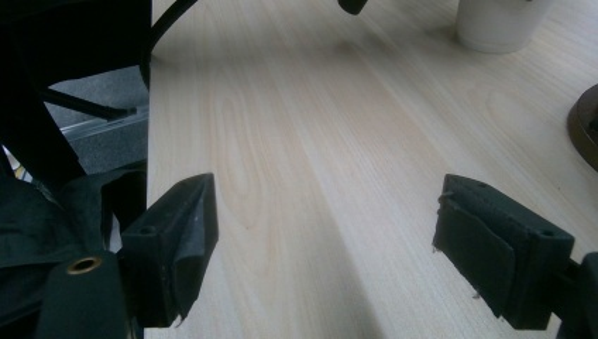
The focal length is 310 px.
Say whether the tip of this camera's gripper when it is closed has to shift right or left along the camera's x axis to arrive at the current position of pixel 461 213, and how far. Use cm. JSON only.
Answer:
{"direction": "right", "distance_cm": 3.6}

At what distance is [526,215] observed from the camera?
2.71 inches

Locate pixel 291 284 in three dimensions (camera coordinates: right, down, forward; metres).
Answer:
(-0.004, 0.058, 0.154)

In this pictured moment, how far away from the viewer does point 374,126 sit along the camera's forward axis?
21.6 cm

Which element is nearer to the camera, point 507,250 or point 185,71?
point 507,250

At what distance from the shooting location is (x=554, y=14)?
27.8 cm

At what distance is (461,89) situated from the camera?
9.07 inches

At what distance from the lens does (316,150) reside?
207mm

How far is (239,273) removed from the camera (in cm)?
16.0

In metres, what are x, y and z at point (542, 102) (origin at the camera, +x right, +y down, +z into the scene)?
(0.172, -0.047, 0.214)

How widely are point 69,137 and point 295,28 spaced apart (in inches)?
49.93

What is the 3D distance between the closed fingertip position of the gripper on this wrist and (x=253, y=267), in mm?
74

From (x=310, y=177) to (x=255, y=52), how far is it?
15.6cm

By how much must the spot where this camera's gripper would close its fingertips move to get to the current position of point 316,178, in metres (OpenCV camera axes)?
(0.003, -0.001, 0.080)

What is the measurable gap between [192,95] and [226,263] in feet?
0.51

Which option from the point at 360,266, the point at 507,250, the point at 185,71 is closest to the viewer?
the point at 507,250

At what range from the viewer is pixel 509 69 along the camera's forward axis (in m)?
0.24

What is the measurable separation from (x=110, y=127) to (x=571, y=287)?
1.43 m

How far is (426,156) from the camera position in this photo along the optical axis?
19.6cm

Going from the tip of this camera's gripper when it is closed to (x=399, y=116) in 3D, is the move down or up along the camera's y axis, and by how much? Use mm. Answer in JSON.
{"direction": "up", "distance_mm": 45}

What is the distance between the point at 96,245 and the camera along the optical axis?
254 millimetres

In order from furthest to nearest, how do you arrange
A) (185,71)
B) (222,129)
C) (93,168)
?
(93,168)
(185,71)
(222,129)

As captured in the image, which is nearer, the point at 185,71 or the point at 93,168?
the point at 185,71

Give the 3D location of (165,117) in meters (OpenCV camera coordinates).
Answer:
(-0.105, -0.041, 0.242)

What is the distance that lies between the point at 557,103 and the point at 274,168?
201mm

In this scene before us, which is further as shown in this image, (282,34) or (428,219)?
(282,34)

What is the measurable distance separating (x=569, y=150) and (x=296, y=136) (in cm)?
17.0
